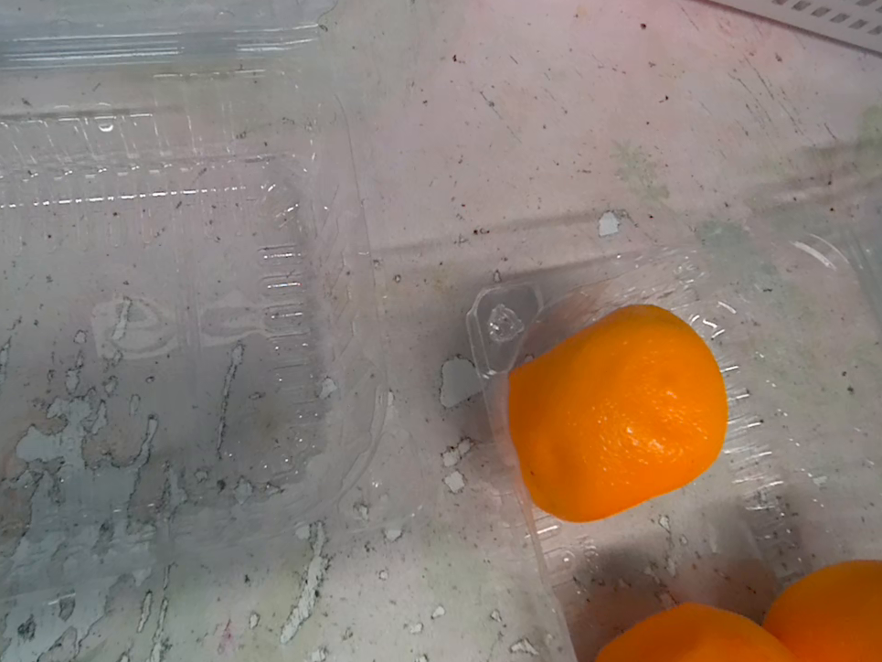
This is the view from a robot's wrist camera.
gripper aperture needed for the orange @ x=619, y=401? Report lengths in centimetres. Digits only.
6.8
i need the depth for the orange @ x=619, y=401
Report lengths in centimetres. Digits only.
18.8
